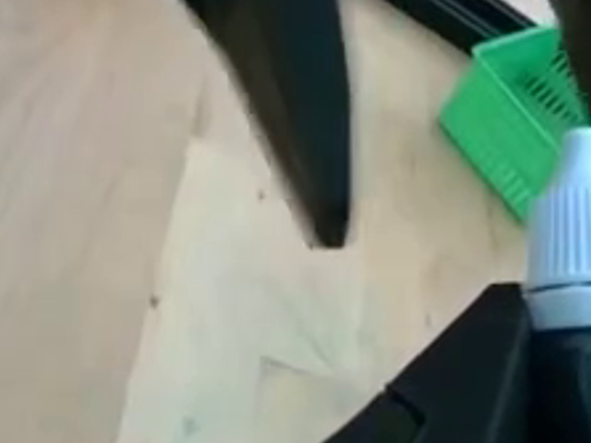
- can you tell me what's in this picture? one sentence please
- a close-up from a gripper over a light wooden surface, with its black fingers in view, a white ribbed cap on something dark at the right, and a green plastic basket behind it.
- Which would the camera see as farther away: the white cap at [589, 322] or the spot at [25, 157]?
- The spot at [25, 157]
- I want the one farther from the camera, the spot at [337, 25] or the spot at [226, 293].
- The spot at [226, 293]
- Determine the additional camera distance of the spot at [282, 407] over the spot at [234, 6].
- 22.9 centimetres
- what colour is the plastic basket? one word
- green
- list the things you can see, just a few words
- black gripper fingers, white ribbed cap, green basket, wooden surface
